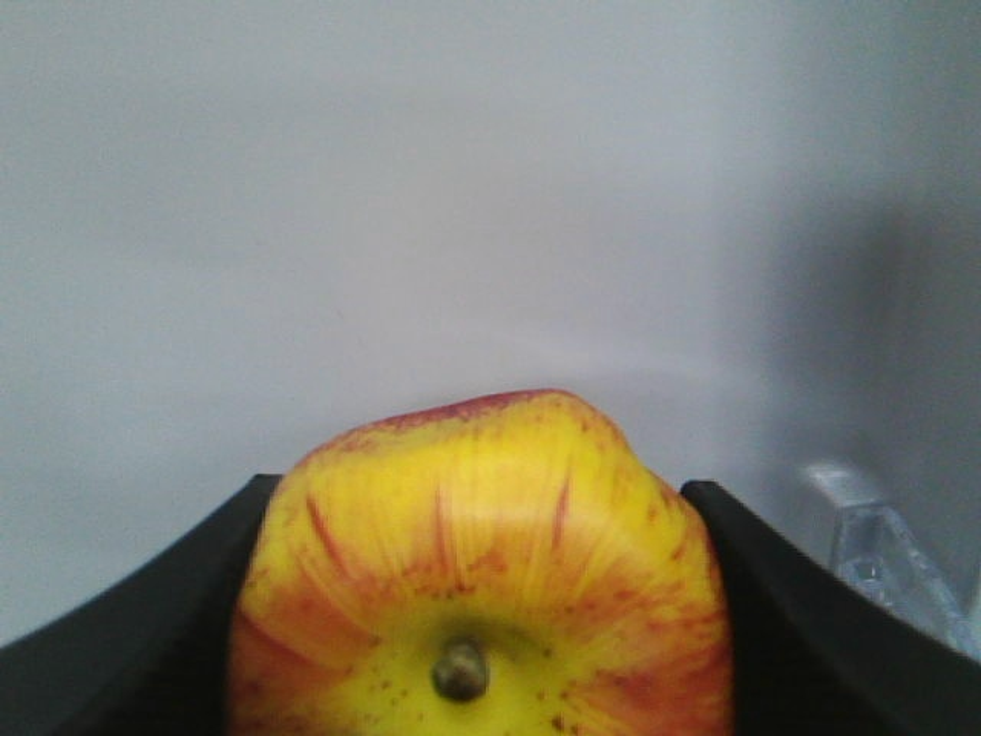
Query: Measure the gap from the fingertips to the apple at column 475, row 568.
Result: 3.5 centimeters
